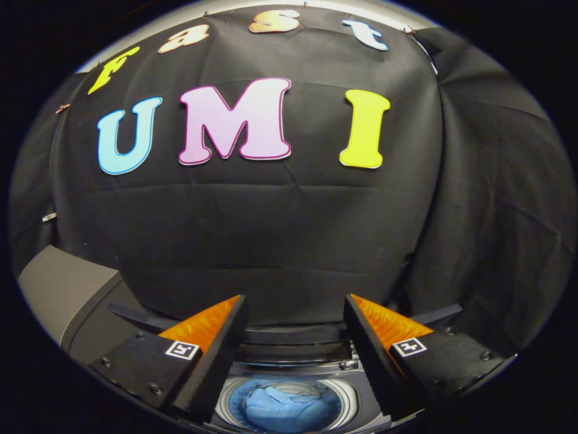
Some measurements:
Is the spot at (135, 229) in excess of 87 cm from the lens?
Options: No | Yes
No

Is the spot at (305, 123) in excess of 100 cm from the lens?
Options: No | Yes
No

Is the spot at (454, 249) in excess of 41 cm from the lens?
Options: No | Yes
Yes

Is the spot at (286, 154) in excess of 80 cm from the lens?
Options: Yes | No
No

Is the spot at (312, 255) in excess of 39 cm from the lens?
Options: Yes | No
Yes

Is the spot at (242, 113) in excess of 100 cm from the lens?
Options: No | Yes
No

